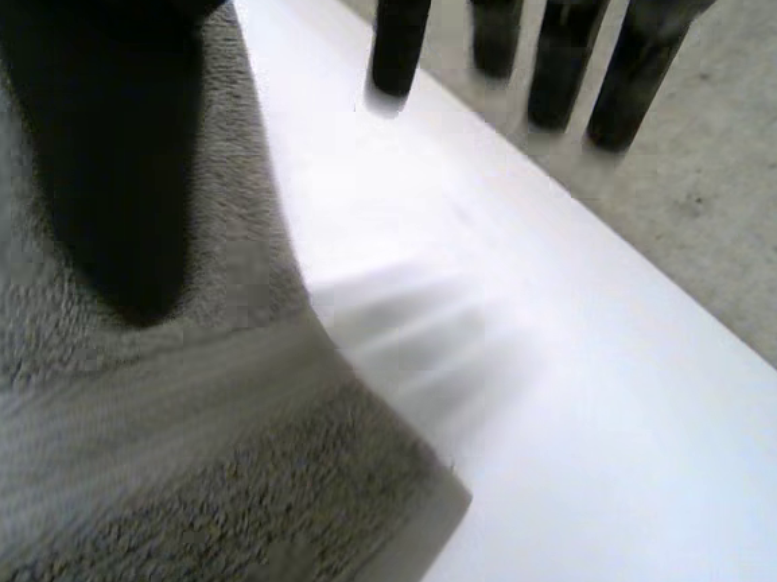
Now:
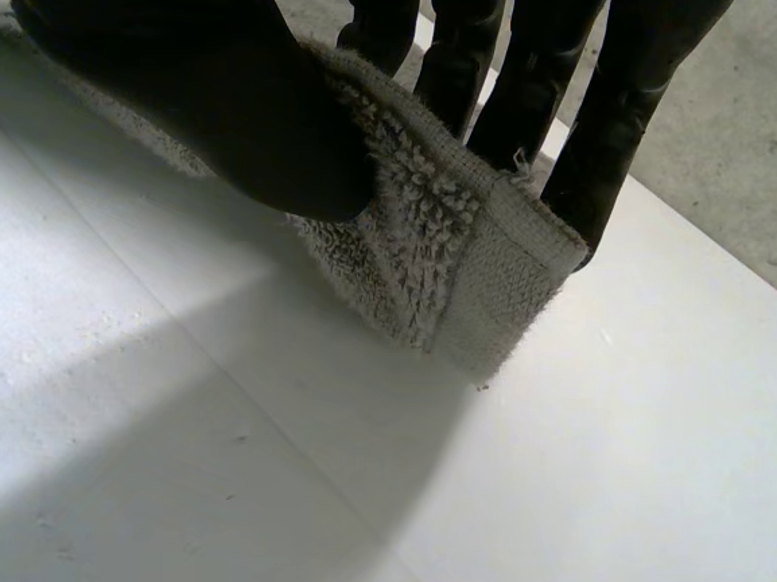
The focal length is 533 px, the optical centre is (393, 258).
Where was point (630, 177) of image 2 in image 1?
[737, 338]
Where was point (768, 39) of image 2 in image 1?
out of view
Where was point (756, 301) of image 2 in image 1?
out of view
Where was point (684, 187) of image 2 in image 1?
out of view
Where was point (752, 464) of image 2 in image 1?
out of view
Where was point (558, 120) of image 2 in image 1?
[654, 267]
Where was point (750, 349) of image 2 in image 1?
out of view
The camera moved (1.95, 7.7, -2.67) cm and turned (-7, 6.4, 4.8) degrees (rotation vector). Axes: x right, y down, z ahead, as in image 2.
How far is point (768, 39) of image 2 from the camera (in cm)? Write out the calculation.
Same point in image 1: out of view, so can't triangulate
Depth by eye ~ 49.1 cm
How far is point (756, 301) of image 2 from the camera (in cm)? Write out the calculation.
Same point in image 1: out of view, so can't triangulate
Depth by eye ~ 47.6 cm
